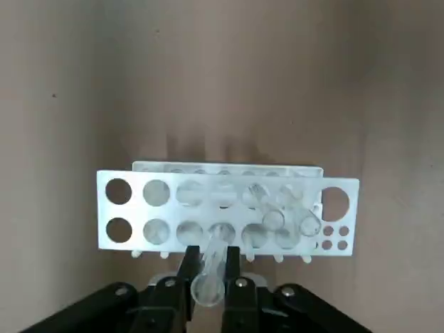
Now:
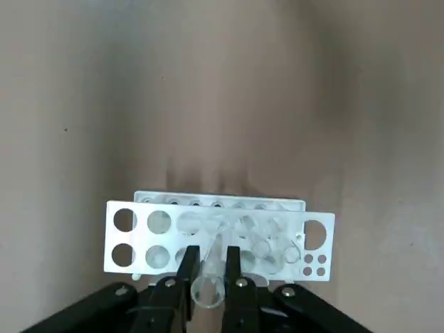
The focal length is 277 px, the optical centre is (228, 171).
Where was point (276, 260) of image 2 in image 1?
[291, 234]
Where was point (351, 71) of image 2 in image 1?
[378, 13]
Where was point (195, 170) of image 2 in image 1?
[198, 136]
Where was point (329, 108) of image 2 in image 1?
[350, 59]
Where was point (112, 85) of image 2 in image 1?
[99, 42]
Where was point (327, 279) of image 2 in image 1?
[350, 253]
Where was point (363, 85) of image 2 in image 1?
[392, 29]
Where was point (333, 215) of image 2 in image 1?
[357, 181]
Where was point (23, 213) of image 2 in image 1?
[15, 188]
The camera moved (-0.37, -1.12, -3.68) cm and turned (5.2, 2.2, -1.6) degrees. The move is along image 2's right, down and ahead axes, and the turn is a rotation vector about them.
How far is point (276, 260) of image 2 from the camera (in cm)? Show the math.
In image 1: (291, 234)
Lens distortion: small
Corrected for the turn = (291, 234) rotated by (-5.2, -2.2, 1.6) degrees = (279, 262)
Shift in x = 279 − 276 = 3 px, too small to triangulate
Depth ≈ 27.1 cm
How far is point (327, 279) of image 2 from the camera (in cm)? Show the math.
In image 1: (350, 253)
Lens distortion: small
Corrected for the turn = (350, 253) rotated by (-5.2, -2.2, 1.6) degrees = (338, 283)
Shift in x = 338 − 327 = 11 px
Pixels from centre = 338 − 228 = 110 px
Depth = (focal length × move right − pixels from centre × move ahead) / shift = (277 × (-0.37) − 110 × (-3.68)) / 11 = (-102.49 − (-404.8)) / 11 = 302.31 / 11 = 27.5 cm
